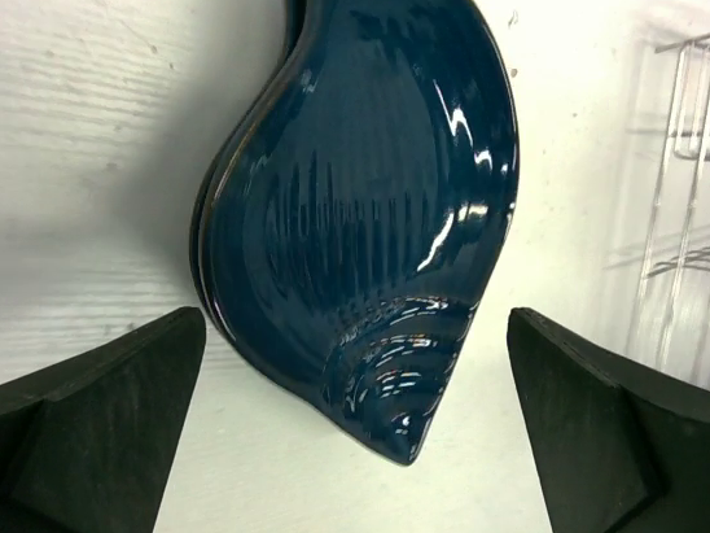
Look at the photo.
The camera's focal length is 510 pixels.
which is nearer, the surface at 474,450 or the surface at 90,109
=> The surface at 90,109.
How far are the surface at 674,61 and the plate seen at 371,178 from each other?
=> 33.4 cm.
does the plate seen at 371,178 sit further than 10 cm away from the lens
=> Yes.
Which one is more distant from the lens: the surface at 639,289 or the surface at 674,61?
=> The surface at 639,289.
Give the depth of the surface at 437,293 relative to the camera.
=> 22.2 cm.
